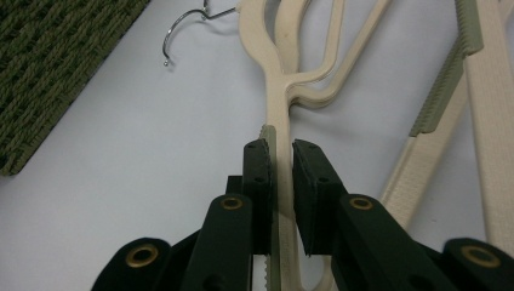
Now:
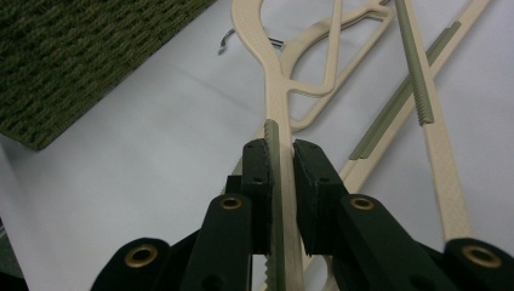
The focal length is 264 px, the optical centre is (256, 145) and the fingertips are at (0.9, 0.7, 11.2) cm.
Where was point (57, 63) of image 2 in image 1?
[2, 67]
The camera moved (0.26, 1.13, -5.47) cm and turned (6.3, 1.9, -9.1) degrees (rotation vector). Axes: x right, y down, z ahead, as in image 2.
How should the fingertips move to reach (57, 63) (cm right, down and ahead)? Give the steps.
In image 1: (2, 67)
Lens distortion: small
Without the rotation = (2, 67) rotated by (-6.3, -1.9, 9.1) degrees = (7, 56)
Disparity in x = 7 - 57 = -50 px
Pixels from centre = 7 - 256 = -249 px
Depth = (focal length × move right - pixels from centre × move ahead) / disparity = (264 × 0.26 - (-249) × (-5.47)) / (-50) = (68.64 - 1362.03) / (-50) = -1293.39 / (-50) = 25.9 cm
Right of the camera ≈ -19.7 cm
Down from the camera ≈ -8.1 cm
From the fingertips = (right, down, depth) - fingertips = (-19.7, -8.1, 25.9) - (0.9, 0.7, 11.2) = (-20.6, -8.8, 14.7) cm
Between the fingers? no
